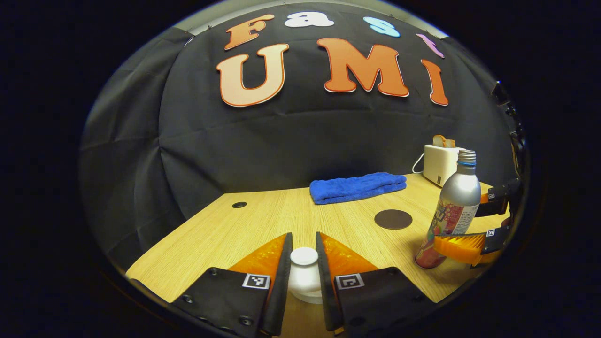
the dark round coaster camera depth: 11.6 inches
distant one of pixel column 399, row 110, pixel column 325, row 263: pixel column 399, row 110
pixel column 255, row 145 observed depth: 22.5 inches
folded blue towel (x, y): column 357, row 187
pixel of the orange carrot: not in frame
